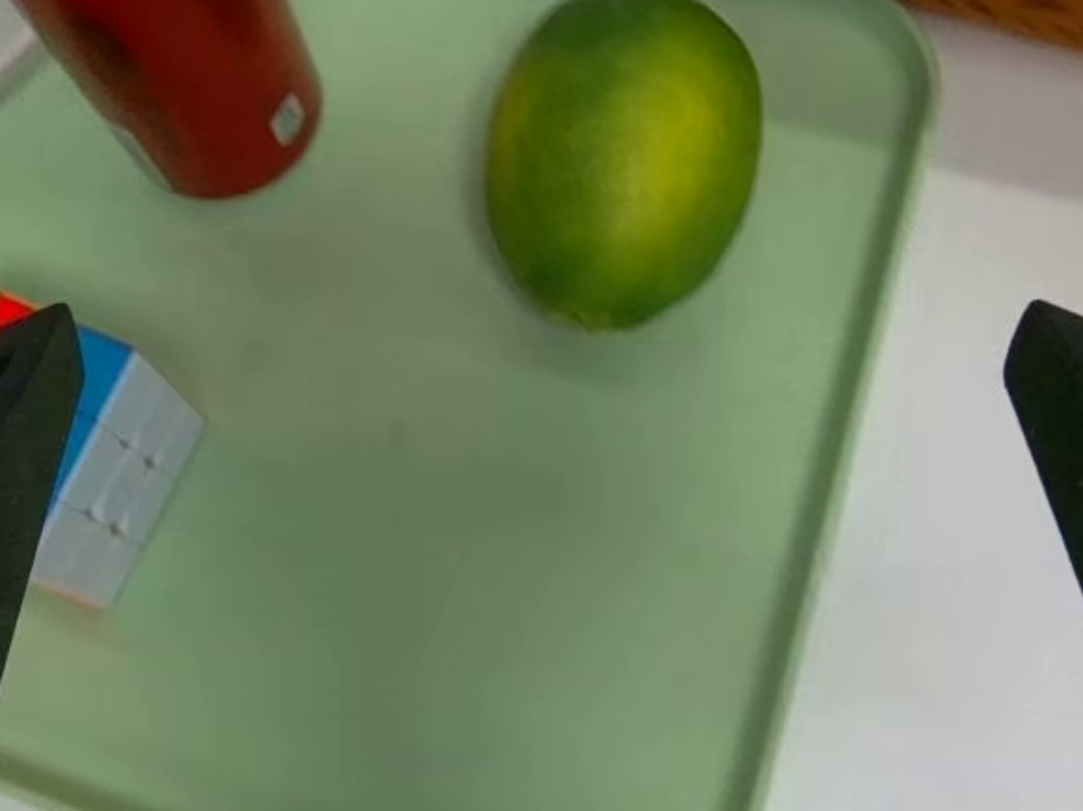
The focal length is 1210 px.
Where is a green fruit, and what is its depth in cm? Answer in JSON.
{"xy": [628, 114], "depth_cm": 26.5}
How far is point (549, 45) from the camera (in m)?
0.28
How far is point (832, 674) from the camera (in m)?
0.29
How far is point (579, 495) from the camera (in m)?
0.30
